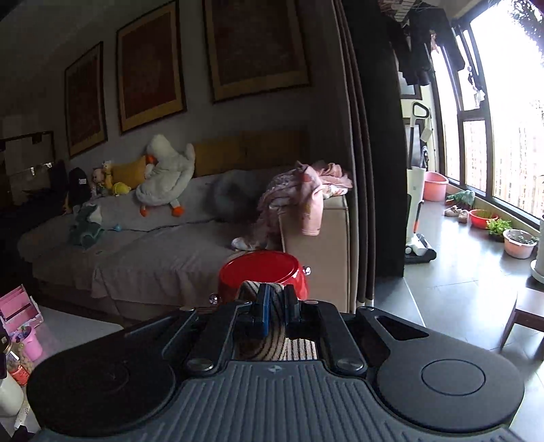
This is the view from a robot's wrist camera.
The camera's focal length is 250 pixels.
- depth of the spot at (176, 227)
Report lengths in cm. Leave out the unit.
= 155
- Can you measure the spot at (202, 113) to the spot at (462, 91) in cm? Leave out the unit.
= 316
- For this image, is the spot at (148, 117) less than 81 centimeters away from the camera? Write 1 for yes and 0 for no.
= 0
- Work out how far the spot at (258, 241) is from the camera's viewpoint. Report lengths in cm. Leave out the unit.
= 105
- Can you tell me which is farther away, the spot at (134, 397) or the spot at (202, 113)?
= spot at (202, 113)
- Depth of the spot at (462, 91) from the viewer in cm? Leave out the unit.
= 224
- the depth at the spot at (384, 299) in cm? Leave out the unit.
= 133
